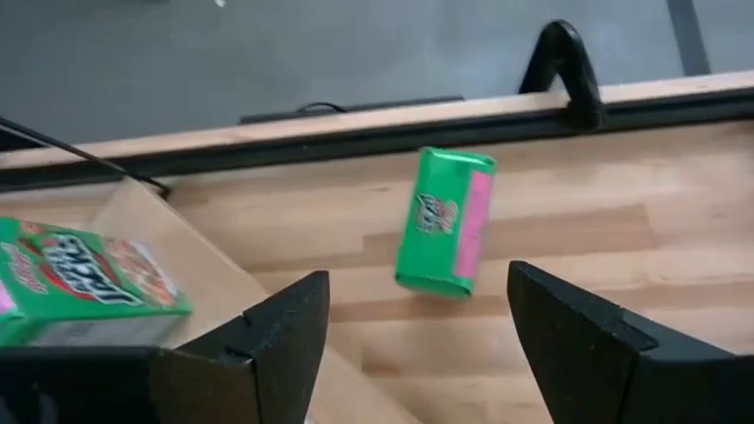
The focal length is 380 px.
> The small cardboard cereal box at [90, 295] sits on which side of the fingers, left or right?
Left
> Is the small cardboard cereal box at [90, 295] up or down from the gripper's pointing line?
Down
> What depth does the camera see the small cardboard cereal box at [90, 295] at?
21.6 centimetres
